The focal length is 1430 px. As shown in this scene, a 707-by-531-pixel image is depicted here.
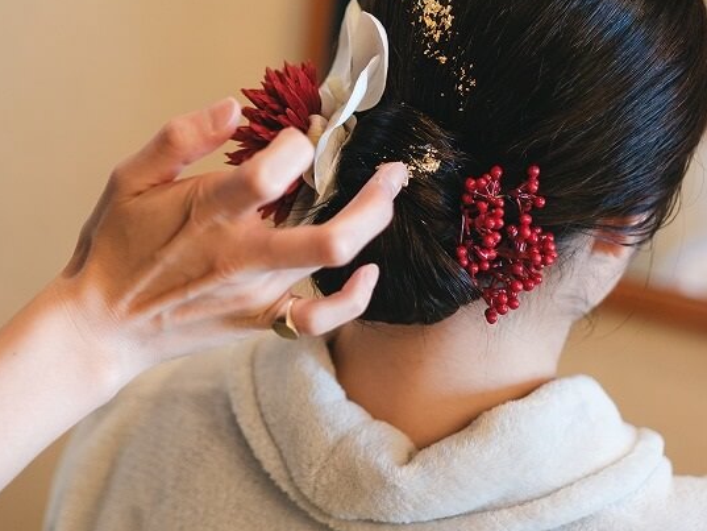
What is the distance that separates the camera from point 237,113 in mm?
837

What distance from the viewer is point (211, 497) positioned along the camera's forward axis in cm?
111

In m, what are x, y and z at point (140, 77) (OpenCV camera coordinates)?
(-0.32, -0.28, 2.10)

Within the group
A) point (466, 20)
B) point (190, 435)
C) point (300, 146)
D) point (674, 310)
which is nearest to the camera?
point (300, 146)

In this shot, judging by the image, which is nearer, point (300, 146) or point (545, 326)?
point (300, 146)

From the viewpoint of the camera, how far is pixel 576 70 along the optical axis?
3.03 ft

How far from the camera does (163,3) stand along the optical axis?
2062mm

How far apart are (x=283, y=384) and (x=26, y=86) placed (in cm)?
122

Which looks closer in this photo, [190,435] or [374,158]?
[374,158]

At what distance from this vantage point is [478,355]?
1.05m

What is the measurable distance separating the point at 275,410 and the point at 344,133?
0.25 m

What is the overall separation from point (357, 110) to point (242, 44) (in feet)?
3.79

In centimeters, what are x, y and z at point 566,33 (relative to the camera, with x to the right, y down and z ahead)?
(13, -15, 92)

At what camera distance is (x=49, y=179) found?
7.17ft

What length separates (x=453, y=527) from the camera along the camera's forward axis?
3.35ft

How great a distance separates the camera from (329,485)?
1.04 metres

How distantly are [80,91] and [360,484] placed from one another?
1.25 metres

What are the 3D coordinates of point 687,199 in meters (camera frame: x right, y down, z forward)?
(0.42, -0.08, 1.87)

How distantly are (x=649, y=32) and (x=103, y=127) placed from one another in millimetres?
1317

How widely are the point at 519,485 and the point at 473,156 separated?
23cm

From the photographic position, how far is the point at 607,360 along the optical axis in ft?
6.53

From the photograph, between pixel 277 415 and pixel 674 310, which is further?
pixel 674 310

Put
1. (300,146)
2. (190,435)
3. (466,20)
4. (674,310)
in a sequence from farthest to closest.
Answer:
(674,310), (190,435), (466,20), (300,146)
